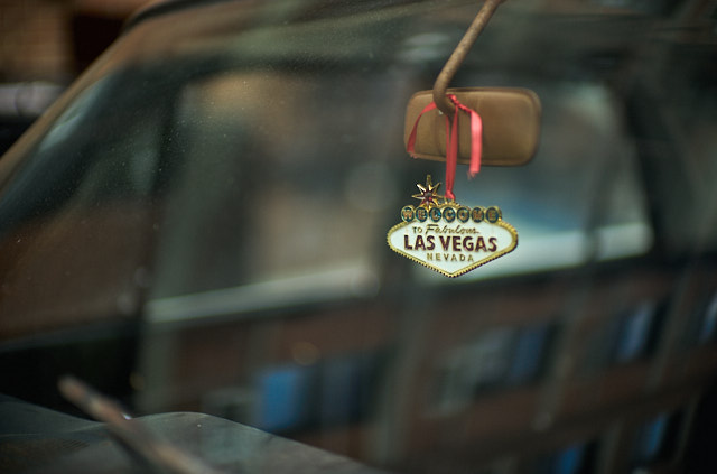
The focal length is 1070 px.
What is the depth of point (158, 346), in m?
1.61
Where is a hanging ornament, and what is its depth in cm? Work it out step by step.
Position in the image: (447, 217)
Opposite edges: (452, 96), (452, 276)
Size in pixels = 276 - 96 = 180 px
Actual size ≈ 18.0 cm
Distance = focal length · actual size / size in pixels = 1070 · 18.0 / 180 = 107.0 cm
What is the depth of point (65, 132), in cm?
140.1
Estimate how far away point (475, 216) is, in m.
1.07
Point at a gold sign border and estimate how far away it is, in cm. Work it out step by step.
Position in the image: (467, 268)
Opposite edges: (391, 249), (517, 245)
Size in pixels = √((517 - 391)² + (249 - 245)²) = 126 px
Actual size ≈ 12.4 cm
Distance = focal length · actual size / size in pixels = 1070 · 12.4 / 126 = 105.3 cm
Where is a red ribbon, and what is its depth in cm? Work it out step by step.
Position in the image: (455, 141)
Opposite edges: (448, 94), (454, 200)
Size in pixels = √((454 - 448)² + (200 - 94)²) = 106 px
Actual size ≈ 10.6 cm
Distance = focal length · actual size / size in pixels = 1070 · 10.6 / 106 = 107.0 cm
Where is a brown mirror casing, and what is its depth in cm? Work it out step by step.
Position in the image: (495, 118)
Opposite edges: (404, 126), (539, 124)
Size in pixels = √((539 - 404)² + (126 - 124)²) = 135 px
Actual size ≈ 13.4 cm
Distance = focal length · actual size / size in pixels = 1070 · 13.4 / 135 = 106.2 cm
